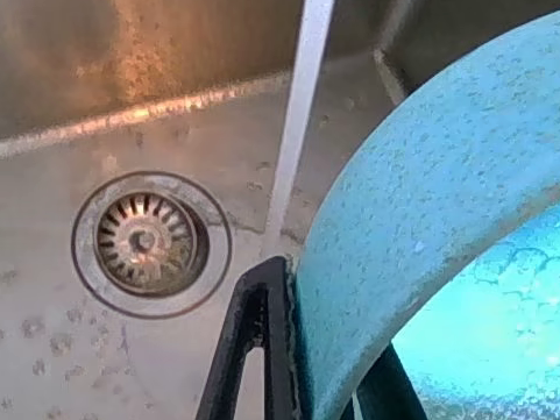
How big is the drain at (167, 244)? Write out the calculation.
Actual size ≈ 11.5 cm
Opposite edges: (72, 244), (229, 244)
Apparent size = 229 - 72 = 157 px
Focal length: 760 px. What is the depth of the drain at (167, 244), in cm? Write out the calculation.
Distance = focal length · actual size / apparent size = 760 · 11.5 / 157 = 55.7 cm
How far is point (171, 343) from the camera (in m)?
0.54
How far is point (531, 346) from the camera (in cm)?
17.2
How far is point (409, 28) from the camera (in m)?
0.58
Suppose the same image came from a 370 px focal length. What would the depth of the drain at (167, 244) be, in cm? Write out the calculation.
Distance = focal length · actual size / apparent size = 370 · 11.5 / 157 = 27.1 cm
